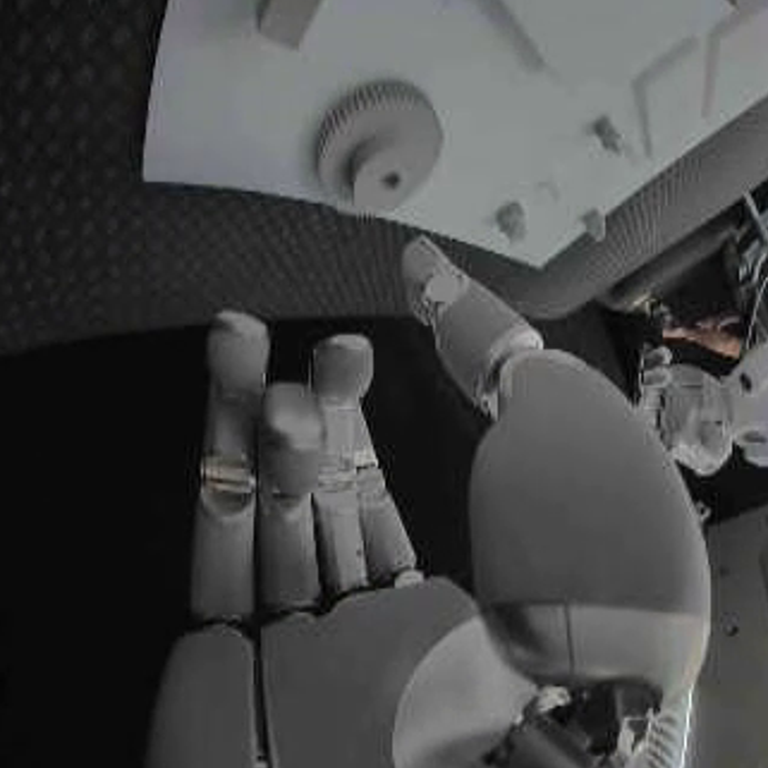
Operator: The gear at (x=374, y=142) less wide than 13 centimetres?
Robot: yes
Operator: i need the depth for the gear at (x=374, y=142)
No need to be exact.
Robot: 12 centimetres
